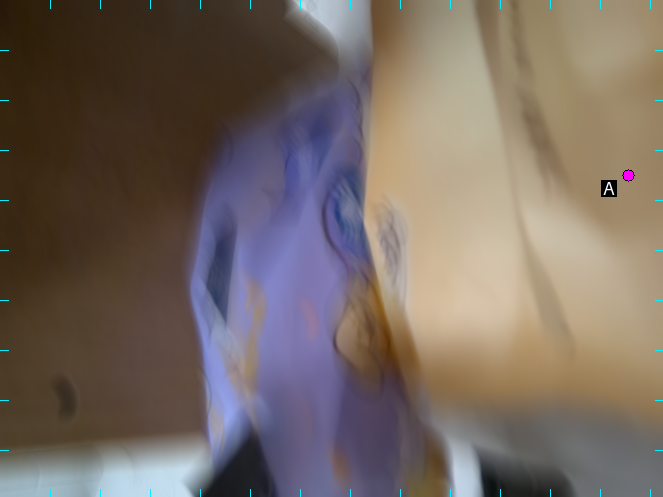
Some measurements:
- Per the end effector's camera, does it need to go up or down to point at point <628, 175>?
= up
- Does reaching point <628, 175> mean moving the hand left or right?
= right
